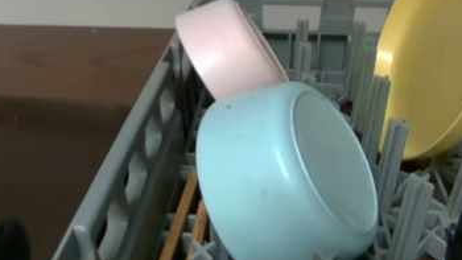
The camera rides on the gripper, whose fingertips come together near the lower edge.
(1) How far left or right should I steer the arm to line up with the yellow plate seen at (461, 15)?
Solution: right by 16.8 cm
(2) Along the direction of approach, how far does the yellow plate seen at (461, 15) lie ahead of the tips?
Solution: 24.0 cm
